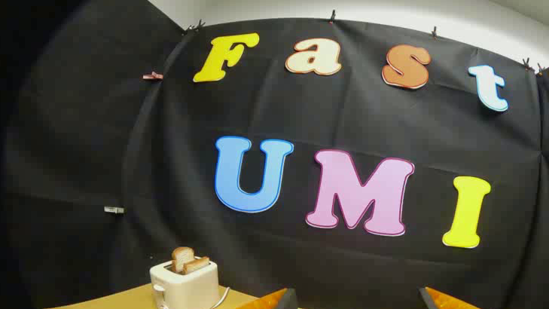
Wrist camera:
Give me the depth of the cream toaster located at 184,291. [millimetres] 515 mm.
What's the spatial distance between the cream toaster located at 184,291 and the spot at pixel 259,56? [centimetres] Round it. 104 cm.
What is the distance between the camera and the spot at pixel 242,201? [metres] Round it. 0.89 m.
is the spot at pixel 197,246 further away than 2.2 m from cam No.
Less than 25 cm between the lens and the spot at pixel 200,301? No.
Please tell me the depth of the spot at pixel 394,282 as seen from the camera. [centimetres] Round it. 64 cm.
